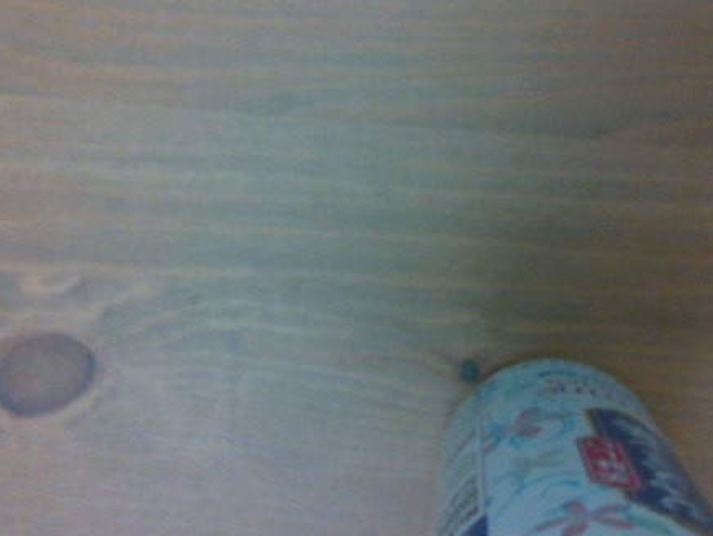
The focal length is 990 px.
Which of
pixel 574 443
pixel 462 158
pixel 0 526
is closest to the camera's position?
pixel 574 443

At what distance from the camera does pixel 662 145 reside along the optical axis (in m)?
0.244

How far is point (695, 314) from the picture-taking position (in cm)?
24.9

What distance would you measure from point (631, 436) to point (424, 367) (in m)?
0.069

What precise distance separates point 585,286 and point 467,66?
6.3 centimetres

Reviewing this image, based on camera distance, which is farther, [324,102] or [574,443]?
[324,102]

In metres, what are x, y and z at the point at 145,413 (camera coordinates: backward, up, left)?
(-0.267, -0.038, 0.056)

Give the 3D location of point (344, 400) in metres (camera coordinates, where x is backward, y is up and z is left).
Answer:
(-0.261, -0.034, 0.003)

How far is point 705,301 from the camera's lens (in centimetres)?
24.8

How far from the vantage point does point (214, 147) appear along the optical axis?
0.256 metres

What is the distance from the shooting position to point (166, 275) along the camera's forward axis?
26.1 centimetres

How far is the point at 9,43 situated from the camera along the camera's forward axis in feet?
0.847

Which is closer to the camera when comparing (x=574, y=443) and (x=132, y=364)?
(x=574, y=443)

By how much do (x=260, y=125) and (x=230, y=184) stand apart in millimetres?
17

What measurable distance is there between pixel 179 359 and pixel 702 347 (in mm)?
134

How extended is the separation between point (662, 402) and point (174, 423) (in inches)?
4.97

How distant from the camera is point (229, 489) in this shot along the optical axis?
267mm

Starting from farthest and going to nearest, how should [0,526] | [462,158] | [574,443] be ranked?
[0,526] → [462,158] → [574,443]

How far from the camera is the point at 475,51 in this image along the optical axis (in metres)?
0.246

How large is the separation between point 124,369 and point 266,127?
0.244 feet

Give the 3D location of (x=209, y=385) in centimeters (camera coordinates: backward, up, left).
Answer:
(-26.4, -3.1, 3.9)

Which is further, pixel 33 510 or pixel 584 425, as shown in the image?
pixel 33 510

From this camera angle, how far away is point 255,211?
0.843 feet
